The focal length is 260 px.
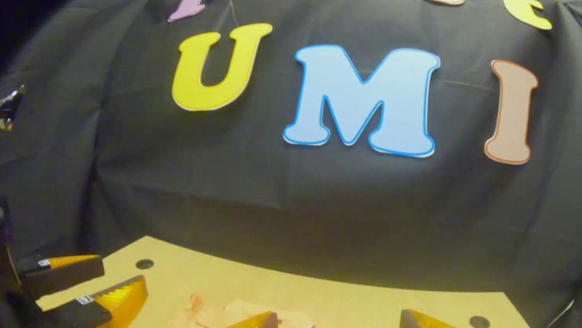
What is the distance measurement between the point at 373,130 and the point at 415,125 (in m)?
0.098

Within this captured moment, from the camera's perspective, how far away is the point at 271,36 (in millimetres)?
629

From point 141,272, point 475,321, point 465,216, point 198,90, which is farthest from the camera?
point 198,90

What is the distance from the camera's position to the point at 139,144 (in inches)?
29.03

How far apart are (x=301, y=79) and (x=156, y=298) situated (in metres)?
0.672

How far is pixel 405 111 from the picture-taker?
1.660ft

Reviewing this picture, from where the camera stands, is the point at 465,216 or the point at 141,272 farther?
the point at 141,272

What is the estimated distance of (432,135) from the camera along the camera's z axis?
0.487m

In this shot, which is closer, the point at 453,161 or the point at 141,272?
the point at 453,161

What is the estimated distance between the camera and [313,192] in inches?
22.29

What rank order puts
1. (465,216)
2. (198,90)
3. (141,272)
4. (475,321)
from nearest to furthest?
(475,321) < (465,216) < (141,272) < (198,90)

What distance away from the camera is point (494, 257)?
43.1cm

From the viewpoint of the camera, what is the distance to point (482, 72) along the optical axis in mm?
438

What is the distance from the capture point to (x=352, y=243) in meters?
0.542

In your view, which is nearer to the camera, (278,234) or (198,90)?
(278,234)

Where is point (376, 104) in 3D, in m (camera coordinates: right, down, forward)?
(0.184, -0.158, 0.528)

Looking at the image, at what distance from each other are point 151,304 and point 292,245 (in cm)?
38.9

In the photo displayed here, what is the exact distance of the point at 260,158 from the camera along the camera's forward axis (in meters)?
0.611

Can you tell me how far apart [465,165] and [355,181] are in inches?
10.31

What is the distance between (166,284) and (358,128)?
61.7cm

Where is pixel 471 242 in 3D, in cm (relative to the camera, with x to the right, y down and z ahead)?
(43.4, 20.2, 45.6)

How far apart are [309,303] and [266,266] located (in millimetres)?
191

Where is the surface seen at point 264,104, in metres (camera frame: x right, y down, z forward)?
(-0.072, -0.173, 0.616)
